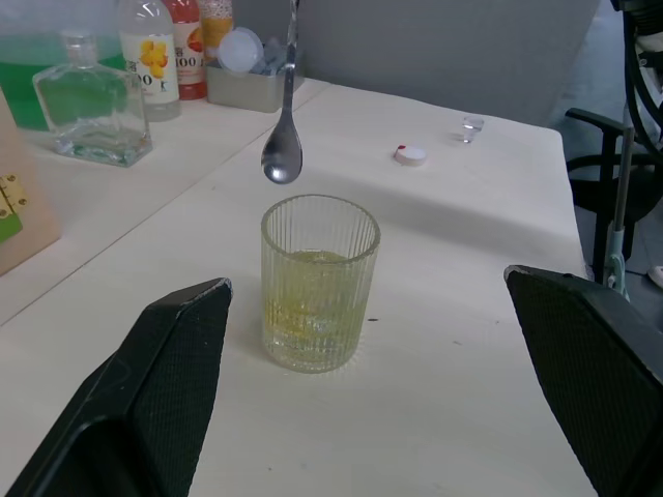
Euclidean the surface at x=199, y=175–the surface at x=613, y=396 (millimetres): 443
the surface at x=613, y=396 z-depth (millimetres): 65
the surface at x=356, y=217 minus the surface at x=257, y=481 depth (millimetres): 37
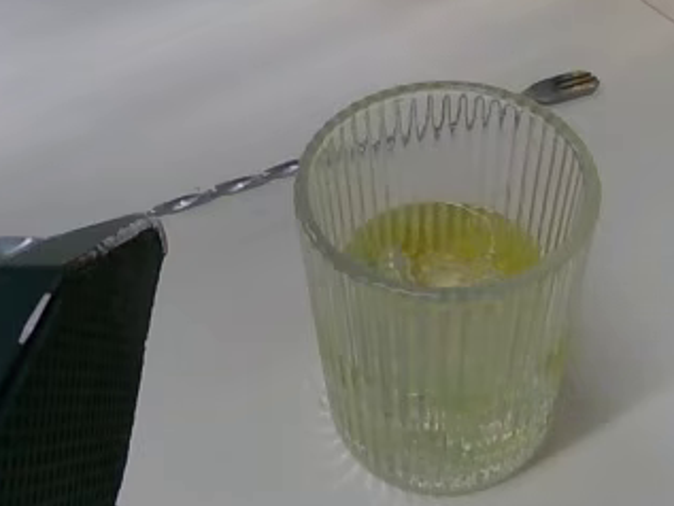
Euclidean the surface at x=549, y=468–the surface at x=277, y=409 (millimetres): 82
the surface at x=549, y=468 z-depth (millimetres): 242
the surface at x=396, y=468 minus the surface at x=445, y=339 depth (millimetres): 54
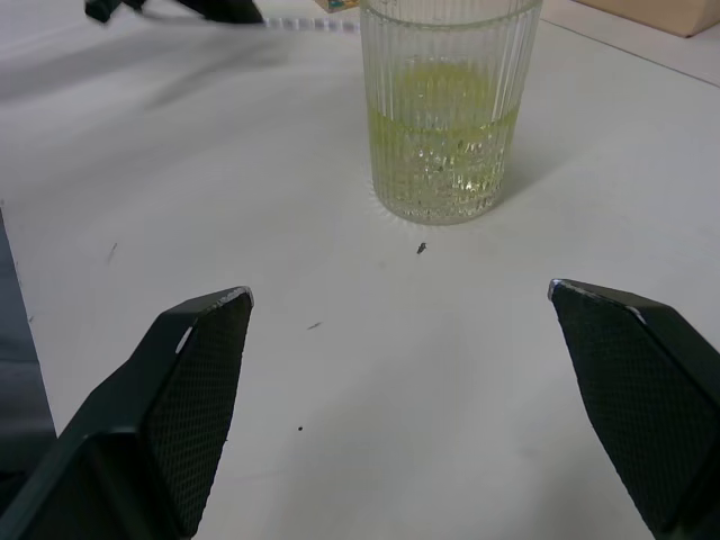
Euclidean the surface at x=154, y=521–the surface at x=587, y=377 (millimetres): 81
the surface at x=587, y=377 z-depth (millimetres): 88
the surface at x=412, y=332 minus the surface at x=476, y=25 depth (millimetres): 31
